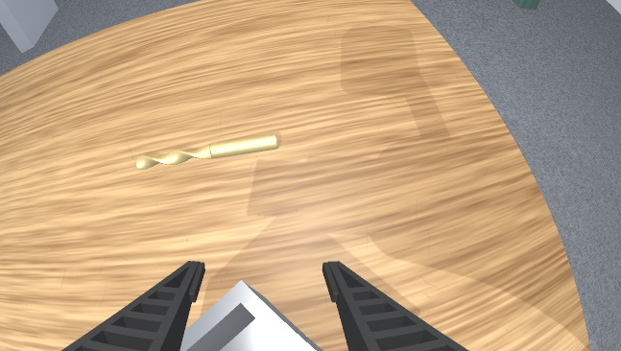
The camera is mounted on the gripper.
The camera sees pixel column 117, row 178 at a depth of 21.7 centimeters.
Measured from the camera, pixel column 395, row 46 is 29.4 centimeters away.
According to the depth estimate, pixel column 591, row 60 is 135.9 centimeters from the camera.
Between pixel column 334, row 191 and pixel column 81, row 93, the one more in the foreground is pixel column 334, row 191.
